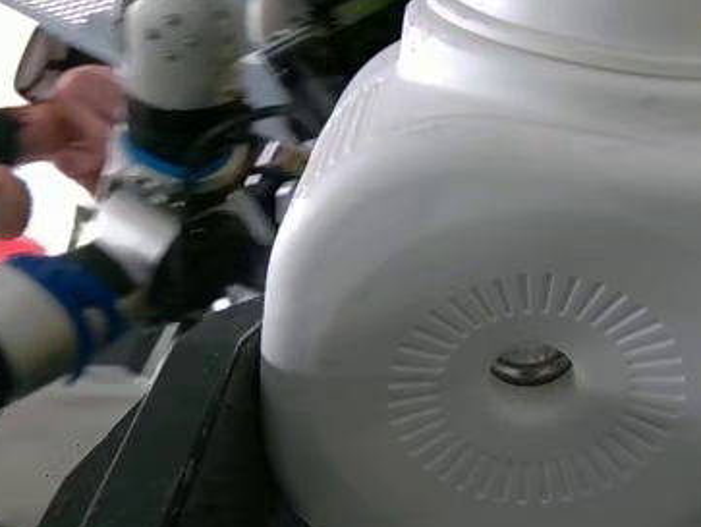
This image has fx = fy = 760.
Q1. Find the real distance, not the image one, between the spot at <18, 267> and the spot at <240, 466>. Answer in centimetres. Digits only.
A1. 34.4

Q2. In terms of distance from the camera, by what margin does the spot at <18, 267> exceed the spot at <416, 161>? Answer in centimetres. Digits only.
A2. 32.2

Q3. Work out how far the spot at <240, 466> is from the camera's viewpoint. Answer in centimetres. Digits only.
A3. 7.7

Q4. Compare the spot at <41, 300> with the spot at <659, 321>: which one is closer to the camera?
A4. spot at <659, 321>

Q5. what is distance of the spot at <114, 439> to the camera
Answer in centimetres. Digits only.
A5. 7.1

